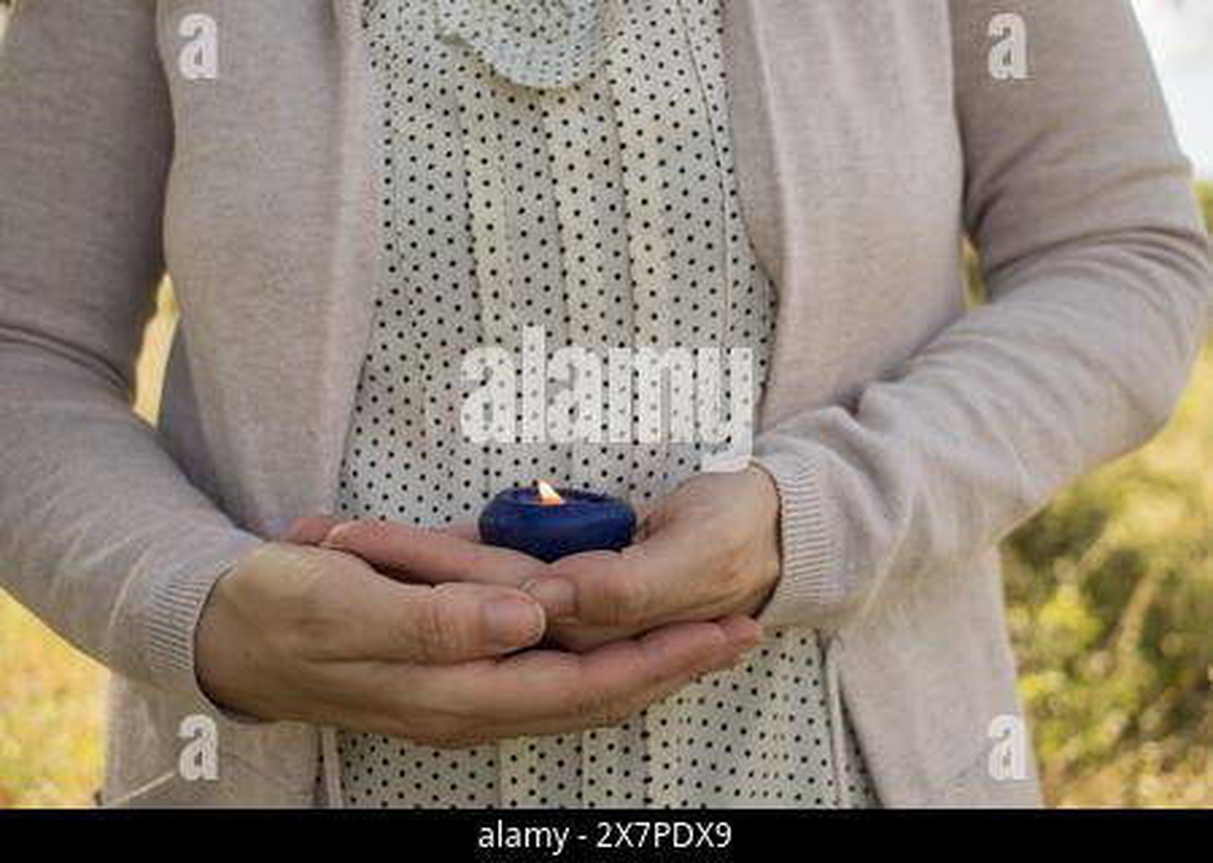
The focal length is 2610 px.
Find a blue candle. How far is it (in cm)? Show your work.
Position in the image: (556, 521)
Opposite edges: (481, 521), (634, 524)
Size in pixels = √((634 - 481)² + (524 - 521)²) = 153 px
Real size ≈ 4.8 cm
Distance from the camera = focal length · real size / size in pixels = 2610 · 4.8 / 153 = 81.9 cm
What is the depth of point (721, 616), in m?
0.839
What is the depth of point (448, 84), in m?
0.882
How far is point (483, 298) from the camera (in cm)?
87.3
